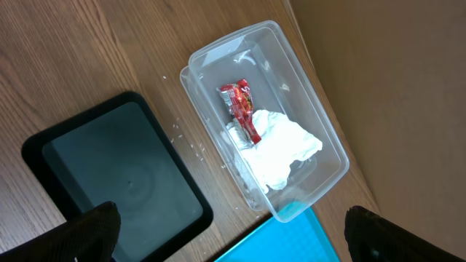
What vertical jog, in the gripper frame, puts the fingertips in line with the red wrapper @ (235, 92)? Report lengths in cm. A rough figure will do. 6 down
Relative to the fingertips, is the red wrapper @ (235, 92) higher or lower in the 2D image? Higher
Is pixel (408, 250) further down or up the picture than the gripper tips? Down
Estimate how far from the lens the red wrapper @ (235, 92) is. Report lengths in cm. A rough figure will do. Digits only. 47
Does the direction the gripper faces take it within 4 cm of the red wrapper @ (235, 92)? Nope
